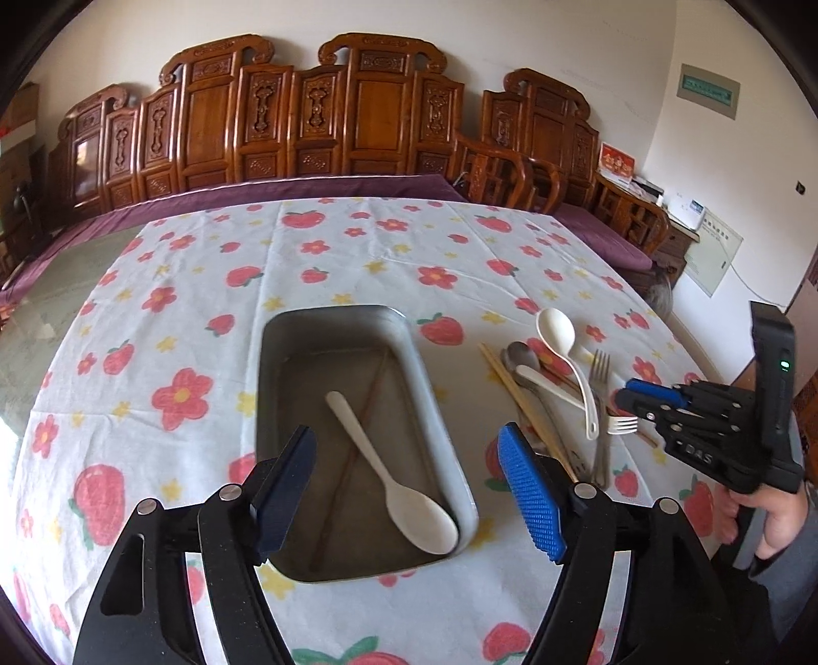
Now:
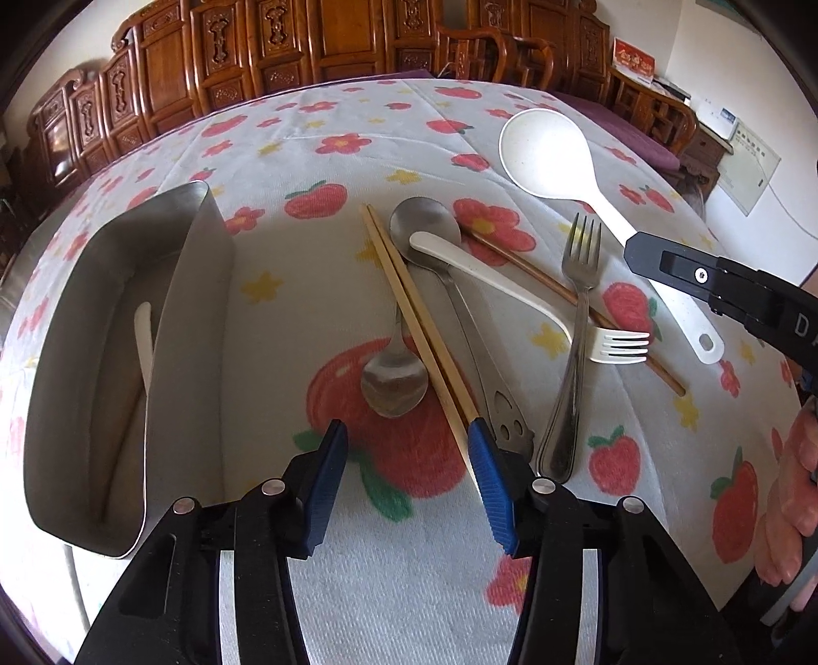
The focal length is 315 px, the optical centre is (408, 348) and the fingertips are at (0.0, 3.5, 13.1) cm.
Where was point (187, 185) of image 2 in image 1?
[375, 306]
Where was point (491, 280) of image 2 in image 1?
[558, 393]
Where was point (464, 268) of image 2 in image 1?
[545, 387]
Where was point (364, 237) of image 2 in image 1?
[486, 365]
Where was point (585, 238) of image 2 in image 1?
[600, 364]
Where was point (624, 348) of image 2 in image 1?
[624, 426]
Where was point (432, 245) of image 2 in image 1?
[528, 373]
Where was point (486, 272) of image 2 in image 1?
[555, 389]
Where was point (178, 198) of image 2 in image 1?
[362, 313]
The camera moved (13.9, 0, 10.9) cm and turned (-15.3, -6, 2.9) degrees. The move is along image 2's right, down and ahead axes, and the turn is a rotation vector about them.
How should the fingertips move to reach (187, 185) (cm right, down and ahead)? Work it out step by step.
Same point in image 1: (375, 306)
Lens distortion: too large to triangulate
Depth by eye ≈ 14.5 cm
Right of the camera ≈ -14.2 cm
Down from the camera ≈ -10.5 cm
Offset = (right, down, depth) - fingertips = (-14.2, -10.5, 14.5) - (0.0, 3.5, 13.1) = (-14.2, -14.0, 1.4) cm
Between the fingers? no
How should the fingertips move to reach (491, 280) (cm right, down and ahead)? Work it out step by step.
Same point in image 1: (558, 393)
Lens distortion: too large to triangulate
Depth by eye ≈ 16.5 cm
Right of the camera ≈ 4.5 cm
Down from the camera ≈ -3.7 cm
Offset = (right, down, depth) - fingertips = (4.5, -3.7, 16.5) - (0.0, 3.5, 13.1) = (4.5, -7.2, 3.4) cm
Between the fingers? no
